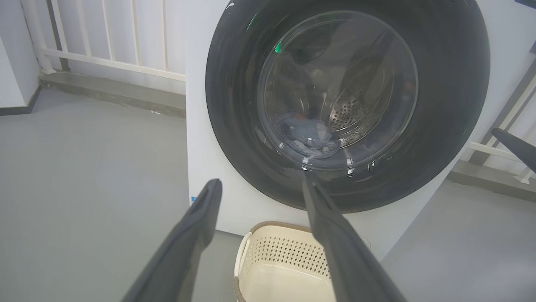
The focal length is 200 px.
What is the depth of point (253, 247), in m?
0.551
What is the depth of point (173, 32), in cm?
115.2
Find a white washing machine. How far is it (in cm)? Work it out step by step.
Location: (337, 87)
Opposite edges: (187, 130), (473, 130)
Span in pixels = 473 - 187 = 286 px
Physical span ~ 57.2 cm
Depth = focal length * physical span / span in pixels = 200 * 57.2 / 286 = 40.0 cm
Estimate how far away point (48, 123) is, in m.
1.004
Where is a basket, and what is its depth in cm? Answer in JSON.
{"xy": [282, 271], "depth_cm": 59.7}
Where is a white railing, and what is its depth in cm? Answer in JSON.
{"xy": [114, 63], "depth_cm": 129.5}
